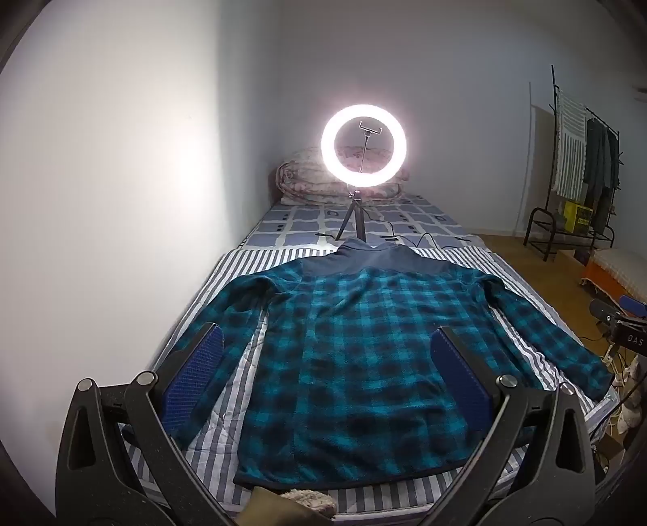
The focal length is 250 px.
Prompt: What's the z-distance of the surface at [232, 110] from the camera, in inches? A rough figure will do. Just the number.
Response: 26

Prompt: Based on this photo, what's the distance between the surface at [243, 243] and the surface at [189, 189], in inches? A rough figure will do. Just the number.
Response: 15

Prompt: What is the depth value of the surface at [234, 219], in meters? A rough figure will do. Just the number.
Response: 0.80

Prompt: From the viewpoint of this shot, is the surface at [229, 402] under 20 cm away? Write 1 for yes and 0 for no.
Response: 0

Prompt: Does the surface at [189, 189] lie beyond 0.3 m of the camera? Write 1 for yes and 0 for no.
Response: 1

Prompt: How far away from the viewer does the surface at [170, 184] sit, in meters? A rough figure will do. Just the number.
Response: 0.42

